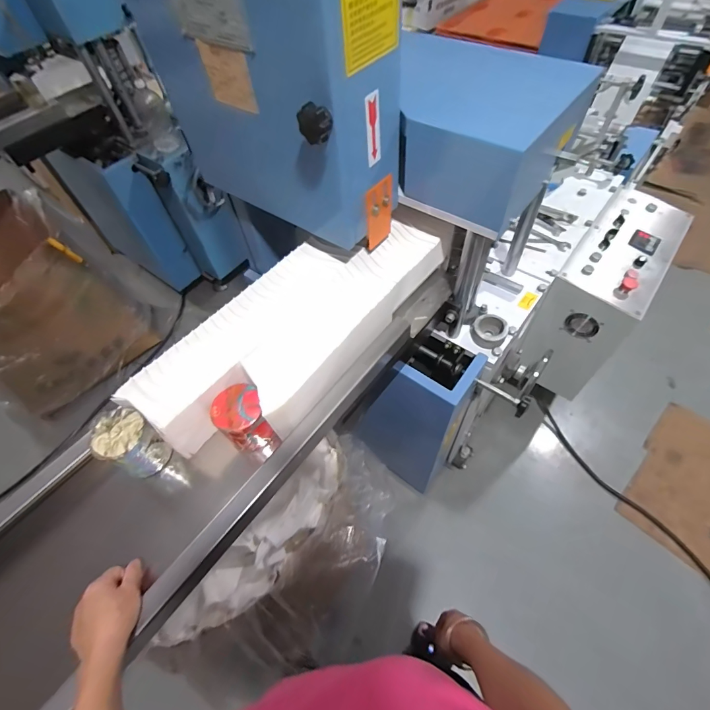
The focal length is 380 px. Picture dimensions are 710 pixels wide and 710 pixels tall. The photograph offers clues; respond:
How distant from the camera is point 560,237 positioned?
108.4 cm

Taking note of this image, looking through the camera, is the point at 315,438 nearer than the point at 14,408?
Yes

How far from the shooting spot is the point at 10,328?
1.268m

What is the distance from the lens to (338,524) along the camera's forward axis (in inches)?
29.03

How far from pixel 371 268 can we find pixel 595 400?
1311 mm

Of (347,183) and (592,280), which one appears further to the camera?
(592,280)

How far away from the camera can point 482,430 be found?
1.446 meters

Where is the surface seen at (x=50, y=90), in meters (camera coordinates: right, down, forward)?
(-1.023, -0.890, 1.274)

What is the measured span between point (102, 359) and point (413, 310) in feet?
4.610

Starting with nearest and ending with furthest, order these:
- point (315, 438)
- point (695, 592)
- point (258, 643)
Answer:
point (315, 438) < point (258, 643) < point (695, 592)

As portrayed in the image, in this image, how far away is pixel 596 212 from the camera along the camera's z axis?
1142 millimetres

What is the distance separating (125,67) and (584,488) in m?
2.213

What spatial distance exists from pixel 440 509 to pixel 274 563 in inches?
31.23

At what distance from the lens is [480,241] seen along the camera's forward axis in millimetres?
683

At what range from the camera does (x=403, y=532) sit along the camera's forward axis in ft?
4.376

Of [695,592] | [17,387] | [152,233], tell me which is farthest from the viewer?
[152,233]

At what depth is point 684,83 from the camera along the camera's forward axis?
1.844m

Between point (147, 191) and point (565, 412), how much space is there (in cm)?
192.2

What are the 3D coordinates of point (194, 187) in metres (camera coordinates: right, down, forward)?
(-0.632, -0.661, 1.498)

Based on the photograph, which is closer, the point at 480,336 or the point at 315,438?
the point at 315,438

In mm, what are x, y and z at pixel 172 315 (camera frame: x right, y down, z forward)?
(-922, -198, 1916)

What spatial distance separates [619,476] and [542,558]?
16.34 inches

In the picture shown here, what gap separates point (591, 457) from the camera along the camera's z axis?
4.669ft
